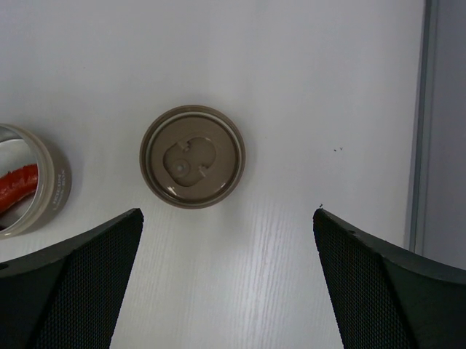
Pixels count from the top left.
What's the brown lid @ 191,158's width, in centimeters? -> 11.7 cm
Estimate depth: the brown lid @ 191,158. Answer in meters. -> 0.328 m
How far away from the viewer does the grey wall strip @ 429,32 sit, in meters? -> 0.364 m
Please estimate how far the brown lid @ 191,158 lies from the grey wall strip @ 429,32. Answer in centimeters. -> 34.6 cm
